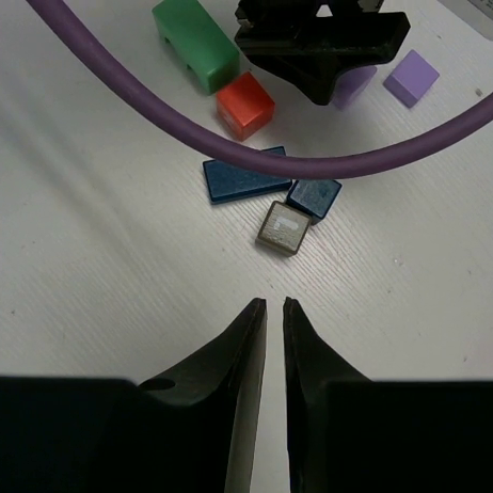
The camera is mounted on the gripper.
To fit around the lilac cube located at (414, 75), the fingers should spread 1.3 inches.
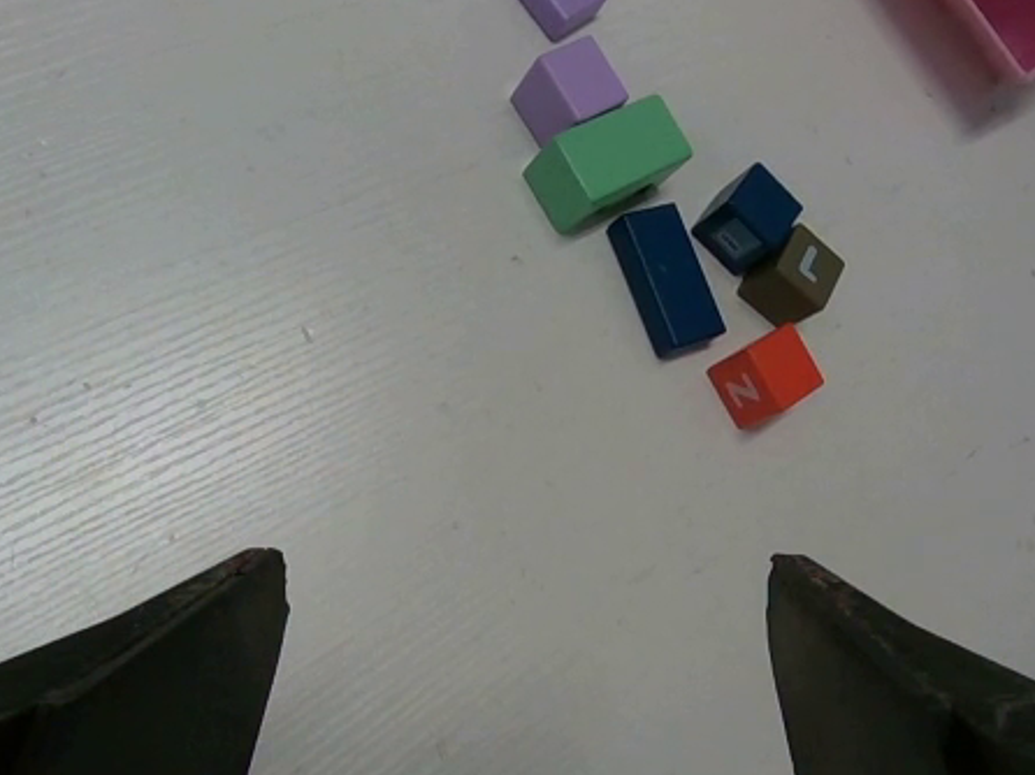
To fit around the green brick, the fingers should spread 1.3 inches.
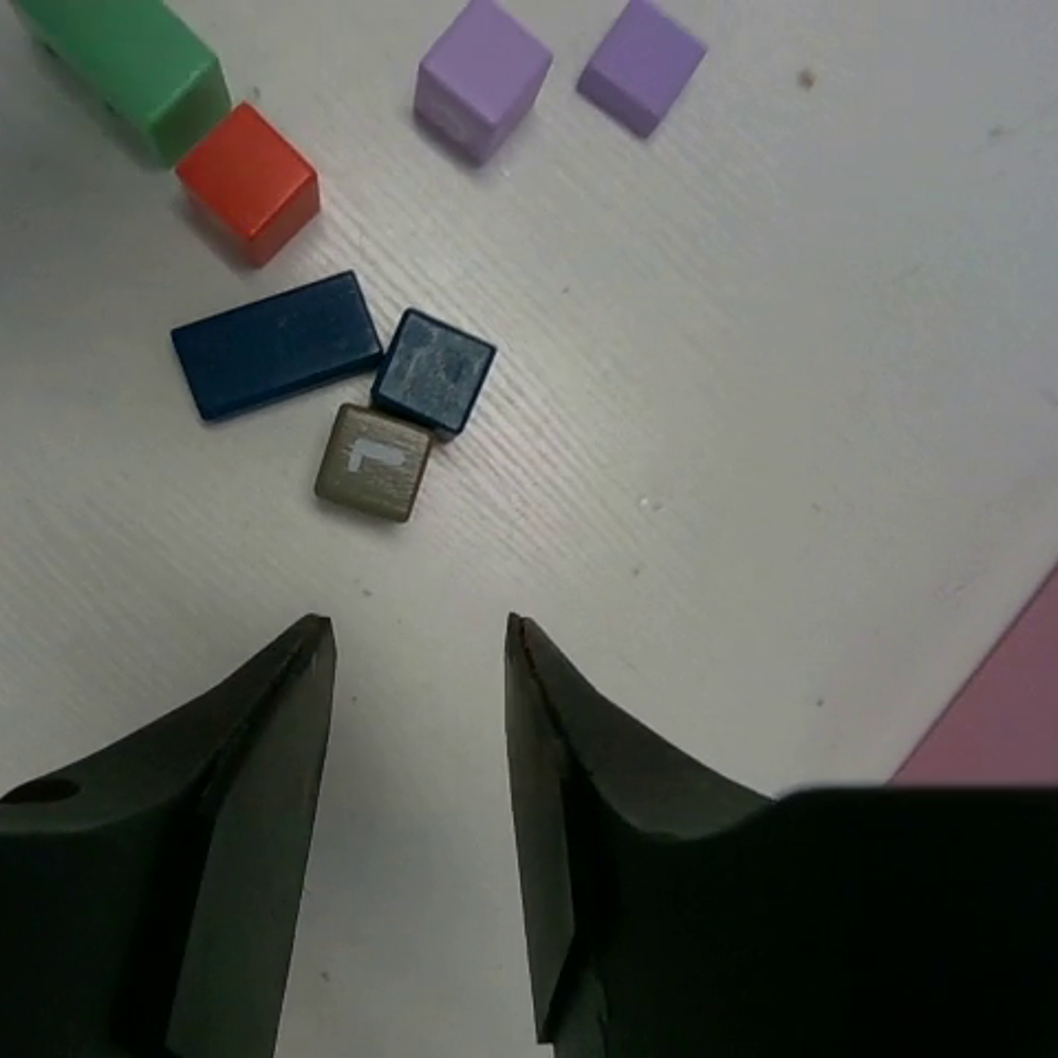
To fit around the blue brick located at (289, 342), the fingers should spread 1.2 inches.
